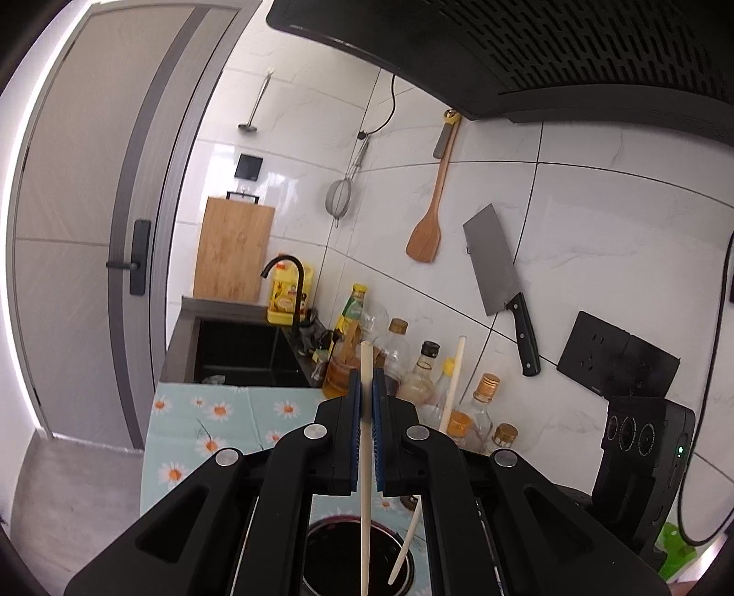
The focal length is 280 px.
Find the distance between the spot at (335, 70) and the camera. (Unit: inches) 33.2 inches, roughly.
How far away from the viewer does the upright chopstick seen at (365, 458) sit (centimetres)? The depth is 11.6 centimetres.
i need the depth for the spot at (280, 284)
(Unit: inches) 39.9 inches, roughly.
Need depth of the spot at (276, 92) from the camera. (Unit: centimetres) Close to 78.3 centimetres.
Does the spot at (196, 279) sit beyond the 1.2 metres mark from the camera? no
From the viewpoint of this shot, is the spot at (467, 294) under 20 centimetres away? no
